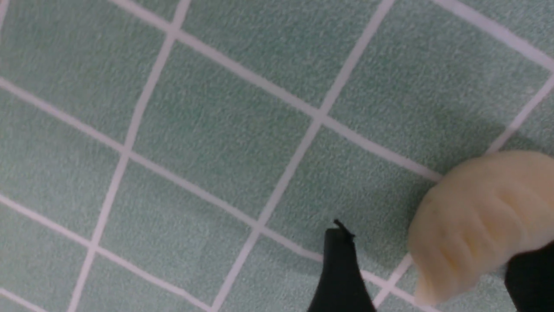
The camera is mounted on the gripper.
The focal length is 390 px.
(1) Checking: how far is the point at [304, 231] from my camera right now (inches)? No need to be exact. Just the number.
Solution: 5
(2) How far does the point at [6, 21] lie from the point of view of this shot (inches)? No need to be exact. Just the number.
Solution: 5
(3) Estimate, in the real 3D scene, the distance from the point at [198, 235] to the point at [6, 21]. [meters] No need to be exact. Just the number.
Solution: 0.09
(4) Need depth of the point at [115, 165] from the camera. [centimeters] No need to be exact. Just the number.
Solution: 13
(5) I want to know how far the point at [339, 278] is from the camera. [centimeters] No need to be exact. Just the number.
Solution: 9
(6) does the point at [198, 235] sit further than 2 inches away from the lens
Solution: Yep
